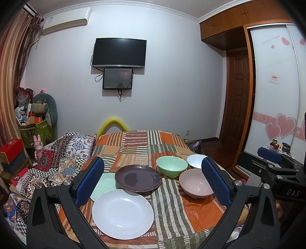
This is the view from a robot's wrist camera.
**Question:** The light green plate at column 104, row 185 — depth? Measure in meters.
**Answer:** Looks like 0.409 m.

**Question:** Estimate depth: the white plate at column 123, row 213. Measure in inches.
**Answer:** It's roughly 11.1 in from the lens.

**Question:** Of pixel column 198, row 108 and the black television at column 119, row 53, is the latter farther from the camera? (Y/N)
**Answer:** N

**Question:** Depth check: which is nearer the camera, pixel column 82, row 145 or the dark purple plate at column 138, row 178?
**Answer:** The dark purple plate at column 138, row 178 sits closer.

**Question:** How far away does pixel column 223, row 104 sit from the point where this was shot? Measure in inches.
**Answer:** Depth: 83.8 in.

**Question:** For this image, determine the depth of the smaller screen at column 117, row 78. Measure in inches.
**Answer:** Roughly 55.1 in from the viewpoint.

